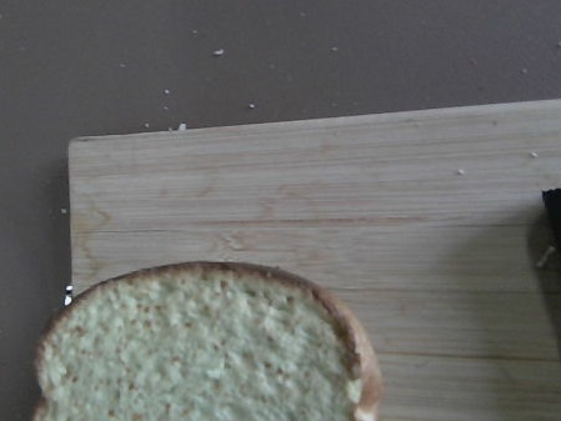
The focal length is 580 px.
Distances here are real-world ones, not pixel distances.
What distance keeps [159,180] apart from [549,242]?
0.146 metres

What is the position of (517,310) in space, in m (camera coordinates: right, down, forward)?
(0.079, 0.033, 0.196)

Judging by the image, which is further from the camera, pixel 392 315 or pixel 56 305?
pixel 56 305

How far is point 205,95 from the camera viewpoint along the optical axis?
0.821 ft

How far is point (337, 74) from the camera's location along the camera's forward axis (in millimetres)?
235

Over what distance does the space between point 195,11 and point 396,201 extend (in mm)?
124

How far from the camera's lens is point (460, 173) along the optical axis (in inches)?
8.03

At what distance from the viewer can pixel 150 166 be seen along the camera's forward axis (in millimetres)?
236

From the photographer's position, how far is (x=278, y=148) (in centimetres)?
22.2

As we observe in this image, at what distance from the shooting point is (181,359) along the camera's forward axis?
156mm

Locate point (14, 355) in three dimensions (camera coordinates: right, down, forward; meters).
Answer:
(-0.127, 0.069, 0.272)

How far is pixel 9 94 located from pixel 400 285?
0.207 metres

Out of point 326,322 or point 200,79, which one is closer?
point 326,322

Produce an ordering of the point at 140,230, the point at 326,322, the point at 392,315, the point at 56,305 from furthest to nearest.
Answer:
the point at 56,305 > the point at 140,230 > the point at 392,315 > the point at 326,322

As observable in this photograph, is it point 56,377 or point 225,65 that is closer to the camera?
point 56,377

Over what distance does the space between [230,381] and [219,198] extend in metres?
0.091

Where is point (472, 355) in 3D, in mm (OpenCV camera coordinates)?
(65, 49, 198)

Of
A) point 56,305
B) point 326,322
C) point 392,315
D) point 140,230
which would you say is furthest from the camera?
point 56,305

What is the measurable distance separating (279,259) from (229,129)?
0.055 meters

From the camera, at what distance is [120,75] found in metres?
0.262

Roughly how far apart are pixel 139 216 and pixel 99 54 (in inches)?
3.32

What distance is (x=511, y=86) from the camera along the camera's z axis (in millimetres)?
217

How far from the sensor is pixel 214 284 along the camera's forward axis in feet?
0.518
